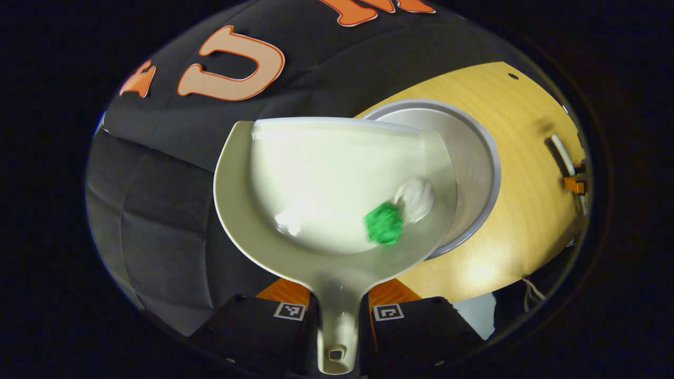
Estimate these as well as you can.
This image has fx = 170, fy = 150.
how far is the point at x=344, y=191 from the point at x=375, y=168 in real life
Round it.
approx 0.03 meters
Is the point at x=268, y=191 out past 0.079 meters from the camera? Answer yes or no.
Yes
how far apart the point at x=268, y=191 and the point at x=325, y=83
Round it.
roughly 0.38 meters
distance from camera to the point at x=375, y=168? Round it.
Close to 0.14 meters.
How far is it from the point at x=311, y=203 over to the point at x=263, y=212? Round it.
That's roughly 0.04 meters.
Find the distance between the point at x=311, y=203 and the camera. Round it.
I'd estimate 0.14 meters.
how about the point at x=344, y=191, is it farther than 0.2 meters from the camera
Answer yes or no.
No
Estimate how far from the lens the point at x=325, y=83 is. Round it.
The point at x=325, y=83 sits about 0.35 meters away.
